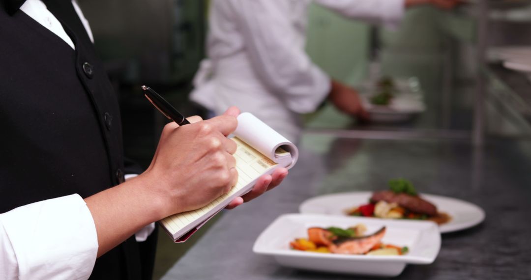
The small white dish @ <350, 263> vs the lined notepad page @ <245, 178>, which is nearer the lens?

The lined notepad page.

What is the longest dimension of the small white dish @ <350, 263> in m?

0.24 m.

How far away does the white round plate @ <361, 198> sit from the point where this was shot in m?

1.65 m.

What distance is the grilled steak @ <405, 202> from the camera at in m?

1.50 m.

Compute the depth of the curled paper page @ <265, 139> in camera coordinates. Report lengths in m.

1.10 m.

